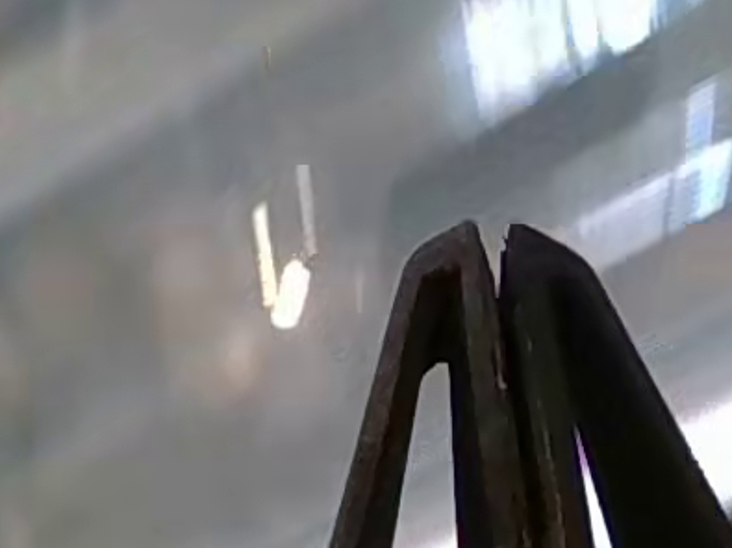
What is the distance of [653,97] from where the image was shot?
0.873 ft

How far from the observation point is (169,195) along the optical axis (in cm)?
26.1

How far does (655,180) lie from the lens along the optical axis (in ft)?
0.92

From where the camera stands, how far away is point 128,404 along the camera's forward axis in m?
0.29

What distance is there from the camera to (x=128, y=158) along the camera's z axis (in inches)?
9.99

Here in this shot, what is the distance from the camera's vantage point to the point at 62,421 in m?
0.29

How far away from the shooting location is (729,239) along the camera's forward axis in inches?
11.35

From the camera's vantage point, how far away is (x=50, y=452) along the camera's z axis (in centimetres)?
29.6

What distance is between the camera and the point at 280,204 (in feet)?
0.88

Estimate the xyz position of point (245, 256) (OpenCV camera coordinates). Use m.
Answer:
(-0.028, -0.004, 0.274)
